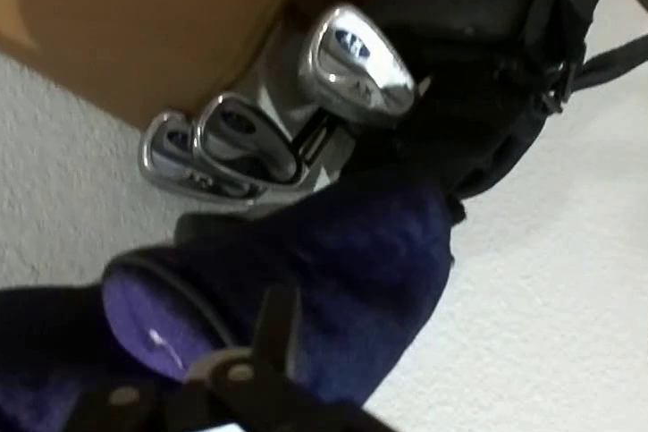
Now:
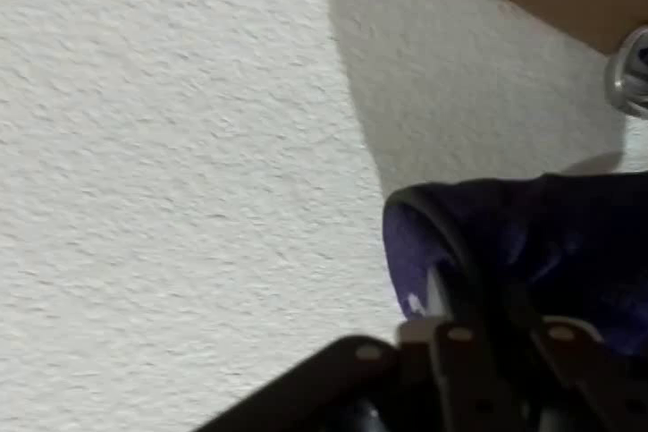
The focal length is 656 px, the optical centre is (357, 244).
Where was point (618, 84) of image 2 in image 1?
[147, 164]
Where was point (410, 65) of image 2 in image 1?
out of view
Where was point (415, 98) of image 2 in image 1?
out of view
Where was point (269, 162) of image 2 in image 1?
out of view
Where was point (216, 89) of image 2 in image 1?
out of view
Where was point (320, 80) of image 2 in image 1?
out of view
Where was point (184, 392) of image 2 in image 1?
out of view
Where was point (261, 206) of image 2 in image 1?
out of view
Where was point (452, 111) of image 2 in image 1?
out of view
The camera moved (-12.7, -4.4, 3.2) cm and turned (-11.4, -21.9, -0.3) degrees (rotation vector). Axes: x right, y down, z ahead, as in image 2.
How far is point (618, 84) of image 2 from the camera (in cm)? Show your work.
Match in image 1: (147, 164)
Lens distortion: small
Corrected for the turn = (147, 164) rotated by (11.4, 21.9, 0.3) degrees = (403, 31)
Shift in x = 403 − 618 = -215 px
Pixels from centre = 403 − 357 = 46 px
Depth = (focal length × move right − pixels from centre × move ahead) / shift = (656 × (-12.7) − 46 × 3.2) / (-215) = (-8331.2 − 147.2) / (-215) = -8478.4 / (-215) = 39.4 cm
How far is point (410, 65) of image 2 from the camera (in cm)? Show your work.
Match in image 1: out of view, so can't triangulate
Depth ≈ 40.7 cm
